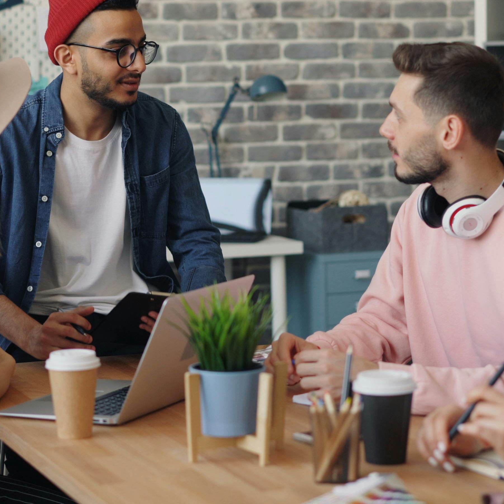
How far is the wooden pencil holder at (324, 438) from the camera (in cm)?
119.5
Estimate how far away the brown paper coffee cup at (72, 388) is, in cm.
140.3
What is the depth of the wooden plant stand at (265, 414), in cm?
129.8
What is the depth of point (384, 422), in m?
1.23
